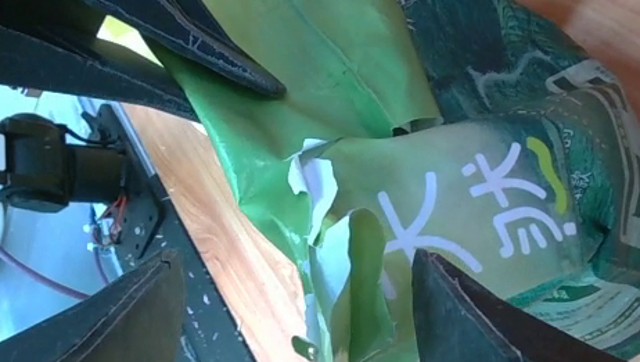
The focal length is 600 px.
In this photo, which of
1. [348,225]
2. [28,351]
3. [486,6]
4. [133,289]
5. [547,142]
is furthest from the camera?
[486,6]

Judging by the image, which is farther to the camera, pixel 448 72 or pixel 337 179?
pixel 448 72

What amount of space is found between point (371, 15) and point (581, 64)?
0.085 meters

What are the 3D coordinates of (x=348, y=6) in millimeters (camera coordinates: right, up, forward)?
(11, 68, 232)

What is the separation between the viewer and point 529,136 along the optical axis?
18.0 centimetres

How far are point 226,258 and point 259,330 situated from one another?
0.244 feet

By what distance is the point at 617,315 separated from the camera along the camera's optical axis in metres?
0.224

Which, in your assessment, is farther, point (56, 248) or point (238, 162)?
point (56, 248)

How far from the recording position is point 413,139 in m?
0.178

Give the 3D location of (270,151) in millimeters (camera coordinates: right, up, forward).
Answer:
(-16, 9, 186)

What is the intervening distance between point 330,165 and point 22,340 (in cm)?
9.7

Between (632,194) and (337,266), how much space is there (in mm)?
113

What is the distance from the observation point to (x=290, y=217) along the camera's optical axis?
6.66 inches

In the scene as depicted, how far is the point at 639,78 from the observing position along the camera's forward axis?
0.940 feet

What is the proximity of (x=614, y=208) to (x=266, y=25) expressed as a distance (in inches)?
5.49

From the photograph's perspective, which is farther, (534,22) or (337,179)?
(534,22)

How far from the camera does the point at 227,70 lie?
19.8cm

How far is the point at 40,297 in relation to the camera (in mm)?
845

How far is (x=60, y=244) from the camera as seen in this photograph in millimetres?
795

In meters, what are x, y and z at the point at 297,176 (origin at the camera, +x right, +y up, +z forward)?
(-0.007, 0.001, 0.167)

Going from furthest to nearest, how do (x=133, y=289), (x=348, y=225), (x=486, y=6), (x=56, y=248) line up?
(x=56, y=248) → (x=486, y=6) → (x=348, y=225) → (x=133, y=289)

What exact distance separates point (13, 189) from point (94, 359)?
52.3 centimetres

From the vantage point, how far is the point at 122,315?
98 millimetres
